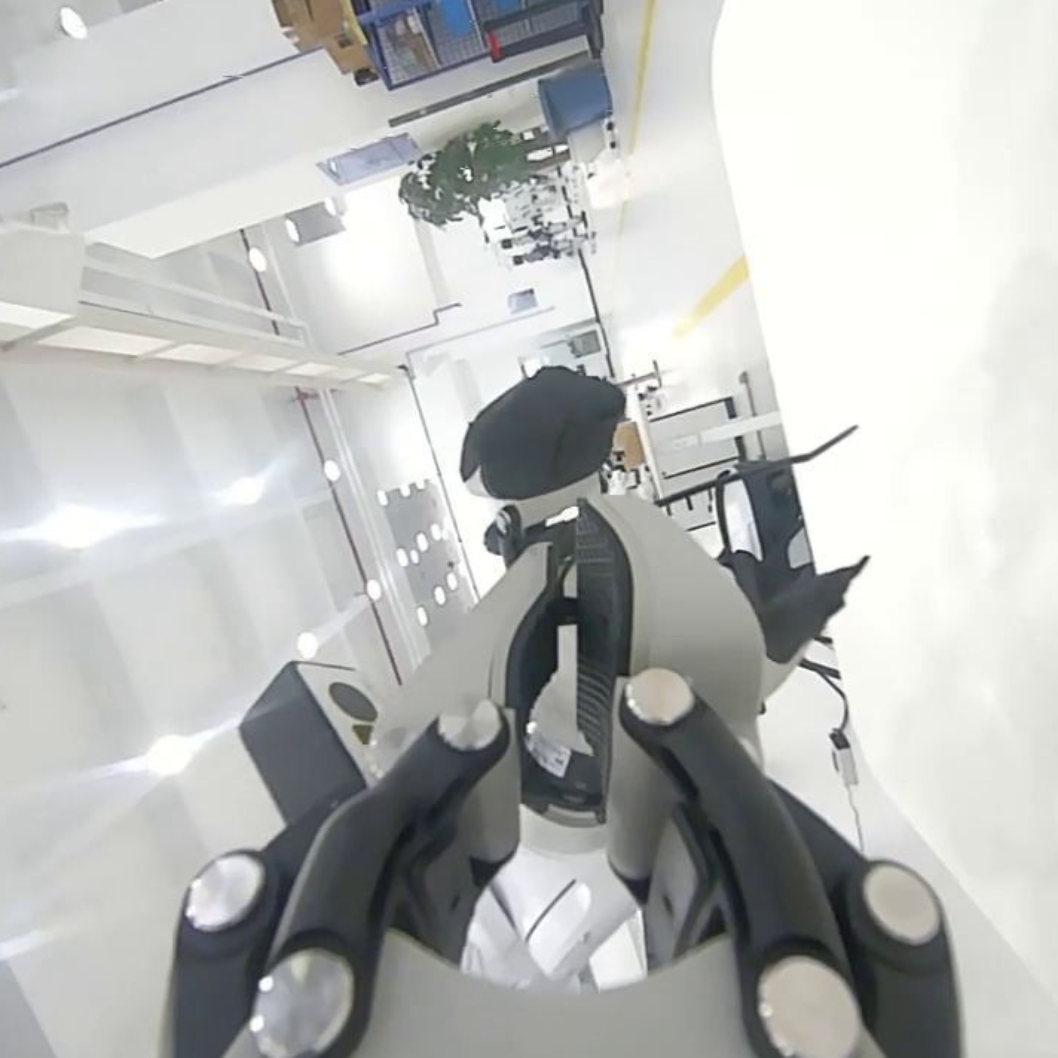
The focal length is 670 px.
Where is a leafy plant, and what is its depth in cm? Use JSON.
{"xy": [482, 162], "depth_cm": 520.3}
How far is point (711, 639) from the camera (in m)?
0.103
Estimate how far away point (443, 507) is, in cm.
668.5
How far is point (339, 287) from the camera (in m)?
6.499
